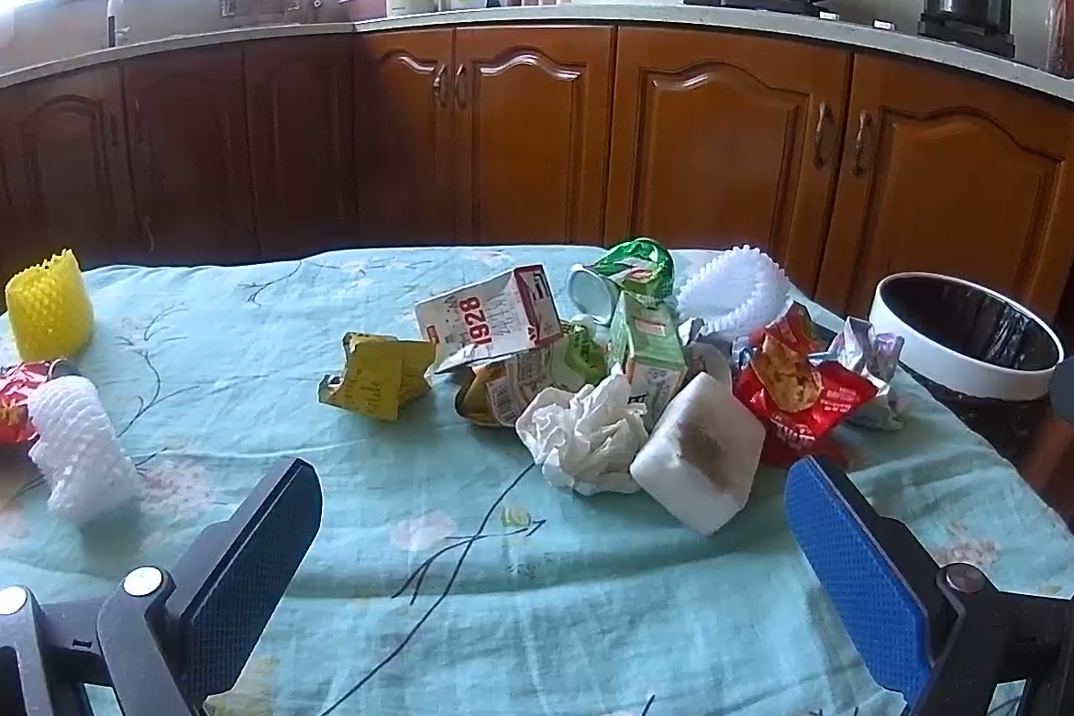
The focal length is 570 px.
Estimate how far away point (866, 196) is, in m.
0.845
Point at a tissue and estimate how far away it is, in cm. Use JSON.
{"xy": [583, 437], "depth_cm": 26.6}
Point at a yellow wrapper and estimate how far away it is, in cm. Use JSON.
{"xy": [380, 380], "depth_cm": 31.2}
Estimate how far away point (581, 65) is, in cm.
108.8
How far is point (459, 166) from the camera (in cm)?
137.7
